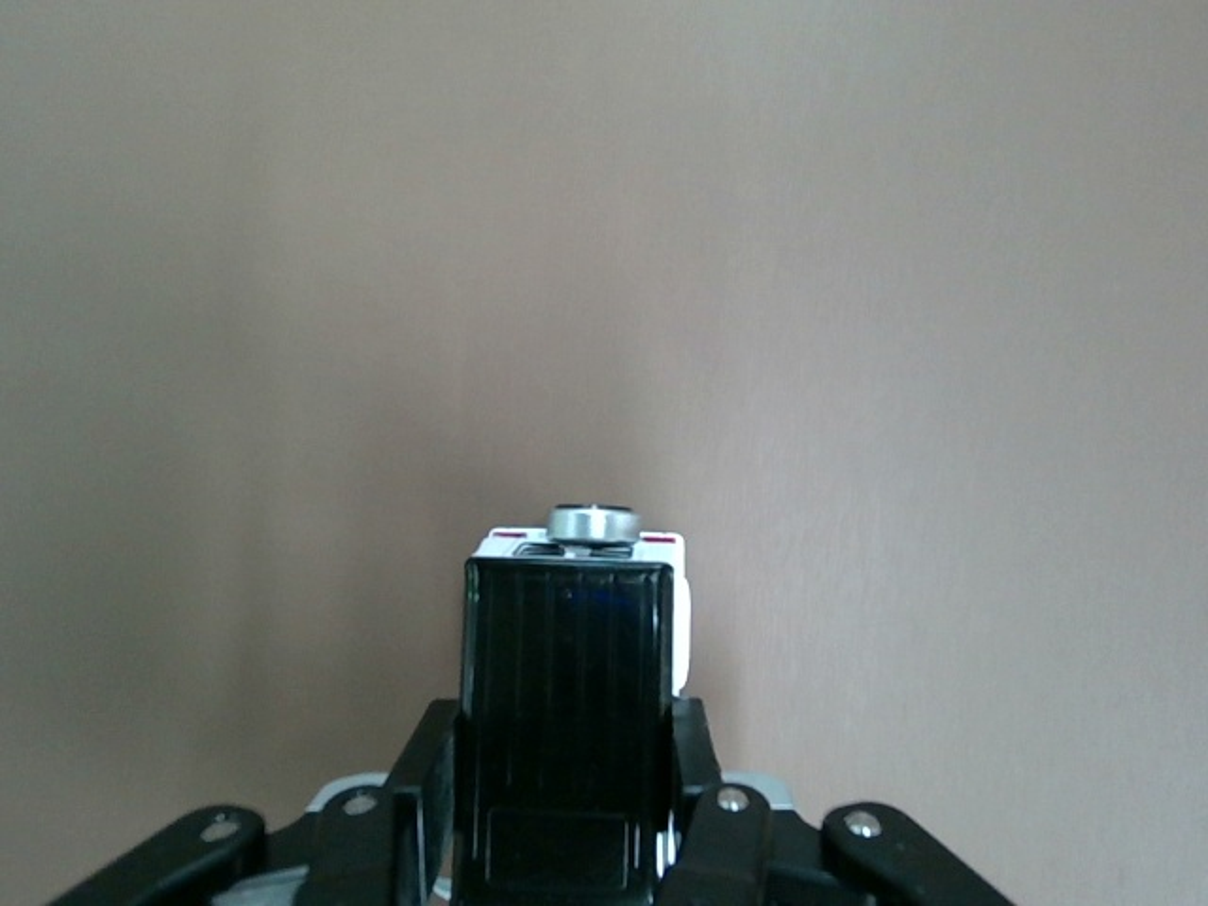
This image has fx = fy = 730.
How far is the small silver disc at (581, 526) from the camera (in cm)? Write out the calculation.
Physical size ≈ 1.8 cm
Endpoints: (548, 526), (640, 526)
Size in the image = 640 - 548 = 92 px
Depth = focal length · physical size / size in the image = 730 · 1.8 / 92 = 14.3 cm
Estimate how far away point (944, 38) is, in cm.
19.6
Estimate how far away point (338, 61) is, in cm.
20.5
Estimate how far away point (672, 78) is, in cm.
19.9
